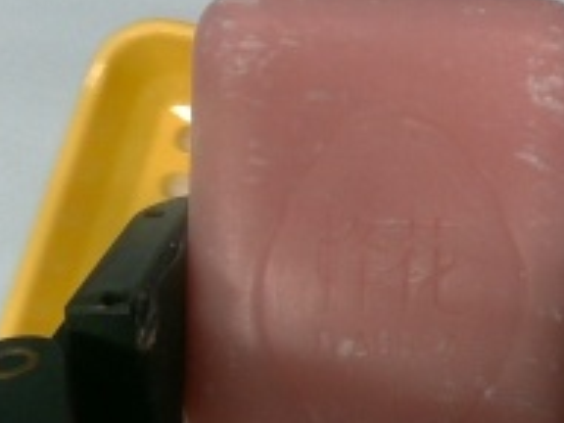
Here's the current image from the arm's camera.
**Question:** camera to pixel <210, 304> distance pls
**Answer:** 3.0 inches

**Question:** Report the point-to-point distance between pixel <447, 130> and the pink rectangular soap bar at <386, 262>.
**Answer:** 0.6 inches

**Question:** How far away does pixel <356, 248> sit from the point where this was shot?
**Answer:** 2.8 inches

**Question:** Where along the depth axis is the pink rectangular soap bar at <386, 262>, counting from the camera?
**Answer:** 2.8 inches

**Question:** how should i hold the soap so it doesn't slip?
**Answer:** grip it gently by its sides

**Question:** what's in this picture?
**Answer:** a pink bar of soap with a worn stamped design is up close, with a yellow plastic dish behind it and a black gripper part at the lower left.

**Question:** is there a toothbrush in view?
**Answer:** no, there isn't one

